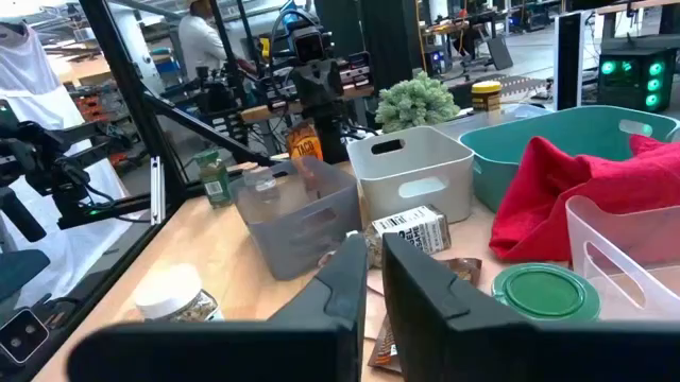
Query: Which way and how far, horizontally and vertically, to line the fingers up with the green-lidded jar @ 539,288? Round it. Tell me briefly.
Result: Jog 9 centimeters to the right and 5 centimeters down.
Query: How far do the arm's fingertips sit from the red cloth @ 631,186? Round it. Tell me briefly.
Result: 26 centimeters in a straight line.
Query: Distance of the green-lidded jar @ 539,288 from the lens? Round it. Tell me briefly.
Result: Roughly 17 centimeters from the viewpoint.
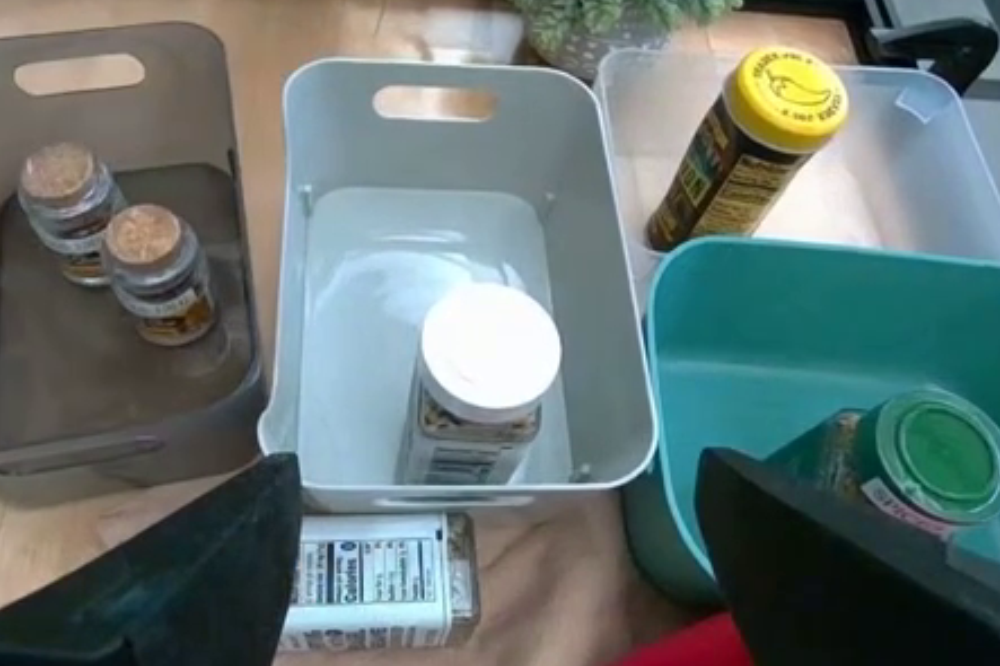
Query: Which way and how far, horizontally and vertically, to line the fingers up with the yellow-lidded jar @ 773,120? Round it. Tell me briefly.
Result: Jog 13 centimeters to the right and 5 centimeters up.
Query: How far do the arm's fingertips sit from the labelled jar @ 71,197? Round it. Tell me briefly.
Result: 27 centimeters in a straight line.
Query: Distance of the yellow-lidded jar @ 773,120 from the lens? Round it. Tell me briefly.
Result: Roughly 29 centimeters from the viewpoint.
